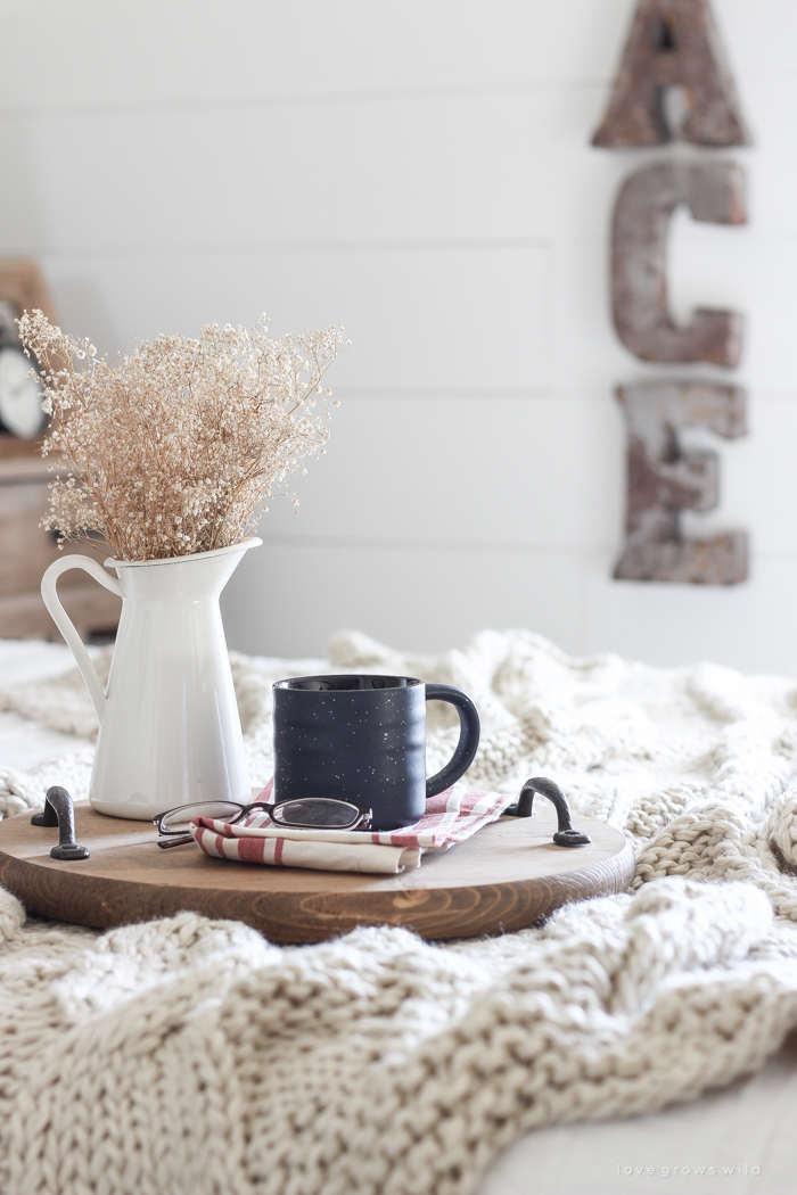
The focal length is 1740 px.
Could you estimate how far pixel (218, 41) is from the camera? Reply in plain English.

The picture puts pixel (218, 41) at a depth of 310.5 centimeters.

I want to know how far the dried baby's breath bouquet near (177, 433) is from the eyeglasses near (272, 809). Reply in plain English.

As the crow flies, the dried baby's breath bouquet near (177, 433) to the eyeglasses near (272, 809) is 25.8 centimeters.

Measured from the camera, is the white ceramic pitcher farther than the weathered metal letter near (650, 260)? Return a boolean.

false

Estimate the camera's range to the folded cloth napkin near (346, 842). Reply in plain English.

The depth of the folded cloth napkin near (346, 842) is 104.1 centimeters.

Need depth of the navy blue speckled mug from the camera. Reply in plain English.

The distance between the lens and the navy blue speckled mug is 107.2 centimeters.

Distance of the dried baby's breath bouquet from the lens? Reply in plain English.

The distance from the camera to the dried baby's breath bouquet is 114.6 centimeters.

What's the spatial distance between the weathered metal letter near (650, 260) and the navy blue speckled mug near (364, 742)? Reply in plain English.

A string stretched from the weathered metal letter near (650, 260) to the navy blue speckled mug near (364, 742) would measure 189.0 centimeters.

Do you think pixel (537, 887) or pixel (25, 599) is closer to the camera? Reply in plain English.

Of pixel (537, 887) and pixel (25, 599), the shallower in depth is pixel (537, 887).

